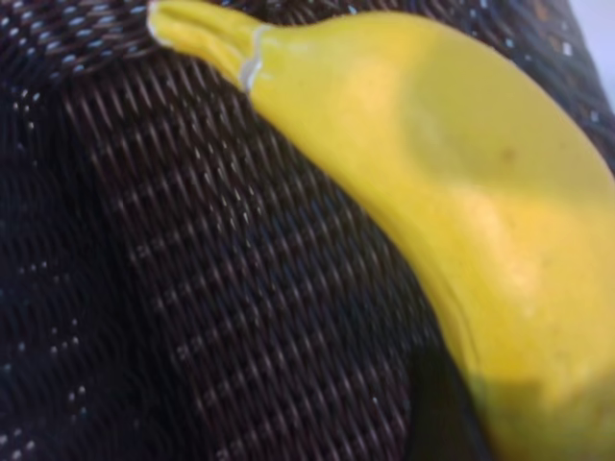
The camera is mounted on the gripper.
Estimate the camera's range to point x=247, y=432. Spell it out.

Twenty-four centimetres.

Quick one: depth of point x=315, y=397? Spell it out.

Twenty-five centimetres.

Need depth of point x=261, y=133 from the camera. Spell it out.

Twenty-six centimetres.

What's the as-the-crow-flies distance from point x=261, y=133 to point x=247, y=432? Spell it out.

Fifteen centimetres.

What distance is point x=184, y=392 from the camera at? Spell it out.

Twenty-three centimetres.

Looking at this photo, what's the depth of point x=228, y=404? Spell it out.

Twenty-four centimetres.

